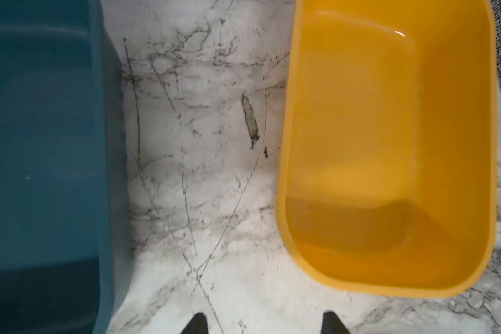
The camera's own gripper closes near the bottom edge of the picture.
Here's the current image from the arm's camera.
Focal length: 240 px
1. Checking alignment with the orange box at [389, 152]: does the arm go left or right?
right
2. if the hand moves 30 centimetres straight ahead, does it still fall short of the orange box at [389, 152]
no
